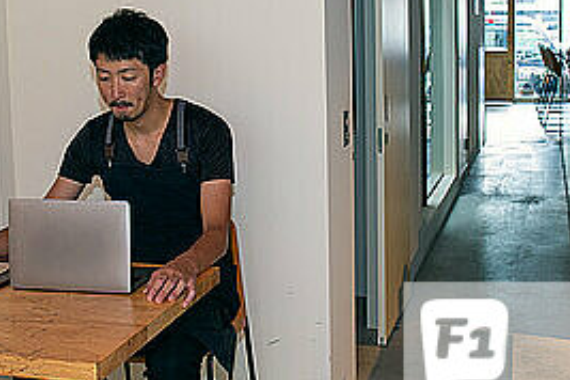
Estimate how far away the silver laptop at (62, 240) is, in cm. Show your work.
Edge pixels: (8, 245), (130, 245)
Actual span ≈ 30.3 cm
Span in the image = 130 - 8 = 122 px
Focal length ≈ 960 px
Distance = focal length * actual span / span in the image = 960 * 30.3 / 122 = 238.4 cm
